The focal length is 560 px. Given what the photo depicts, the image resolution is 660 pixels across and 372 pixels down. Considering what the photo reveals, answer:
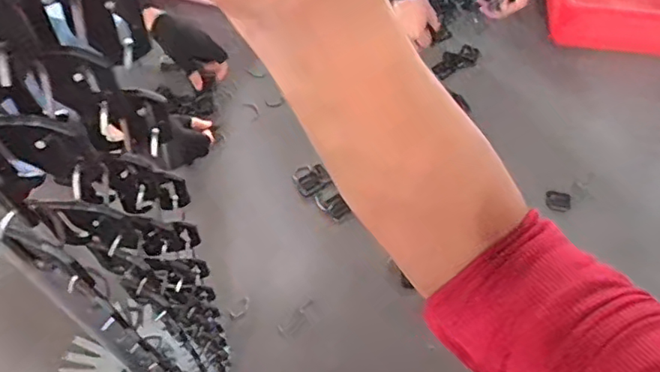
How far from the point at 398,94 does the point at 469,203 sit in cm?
7.5

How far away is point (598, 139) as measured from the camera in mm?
1020

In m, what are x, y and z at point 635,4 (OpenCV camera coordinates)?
(0.702, -0.416, 1.284)

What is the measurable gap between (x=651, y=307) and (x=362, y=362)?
0.596 meters

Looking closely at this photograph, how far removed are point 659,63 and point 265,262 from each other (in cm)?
94.6

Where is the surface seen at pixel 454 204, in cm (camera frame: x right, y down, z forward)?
(6.1, 0.9, 27.1)

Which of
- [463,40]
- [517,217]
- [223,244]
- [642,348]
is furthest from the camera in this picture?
[463,40]

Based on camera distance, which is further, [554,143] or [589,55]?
[589,55]

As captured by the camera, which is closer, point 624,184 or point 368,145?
point 368,145

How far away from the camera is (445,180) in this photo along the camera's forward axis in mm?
262

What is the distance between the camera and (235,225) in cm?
83.0

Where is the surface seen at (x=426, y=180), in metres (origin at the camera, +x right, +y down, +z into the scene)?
(0.044, -0.003, 0.256)

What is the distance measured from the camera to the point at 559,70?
1.219 m

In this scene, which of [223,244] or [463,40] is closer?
[223,244]

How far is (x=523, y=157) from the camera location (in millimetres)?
1018

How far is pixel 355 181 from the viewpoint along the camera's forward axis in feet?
0.847

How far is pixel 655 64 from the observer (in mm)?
1186

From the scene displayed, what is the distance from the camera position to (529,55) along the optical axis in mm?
1218

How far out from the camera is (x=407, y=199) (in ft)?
0.862

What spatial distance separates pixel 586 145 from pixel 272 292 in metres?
0.634

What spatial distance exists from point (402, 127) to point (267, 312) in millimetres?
627

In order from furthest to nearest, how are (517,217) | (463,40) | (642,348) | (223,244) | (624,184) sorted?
(463,40) > (624,184) > (223,244) > (517,217) > (642,348)

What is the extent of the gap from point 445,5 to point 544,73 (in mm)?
267
